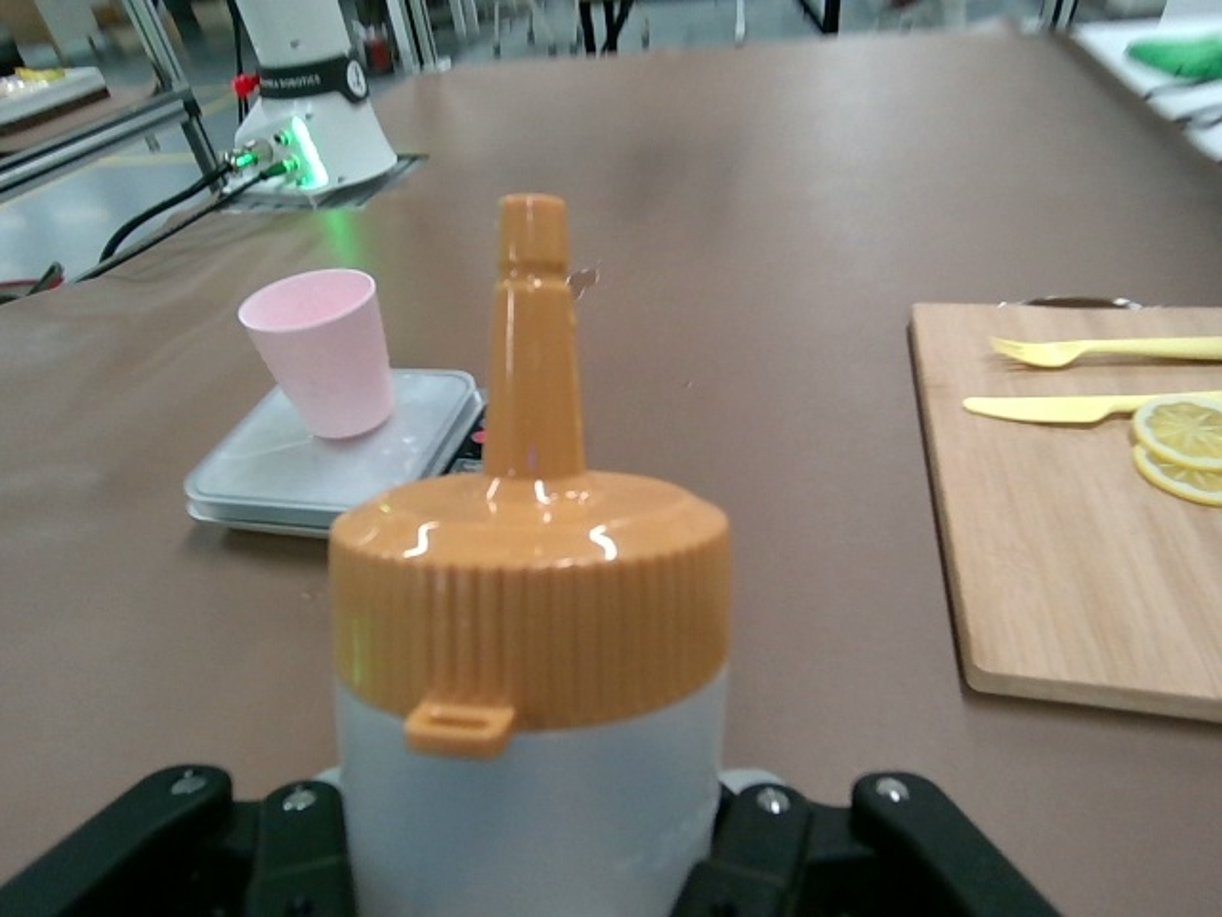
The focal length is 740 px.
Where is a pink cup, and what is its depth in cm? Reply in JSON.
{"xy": [337, 335], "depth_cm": 40.2}
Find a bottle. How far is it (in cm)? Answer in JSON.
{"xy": [531, 606], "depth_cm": 8.0}
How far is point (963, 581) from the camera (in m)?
0.350
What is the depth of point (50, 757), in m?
0.345
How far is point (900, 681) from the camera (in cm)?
33.0
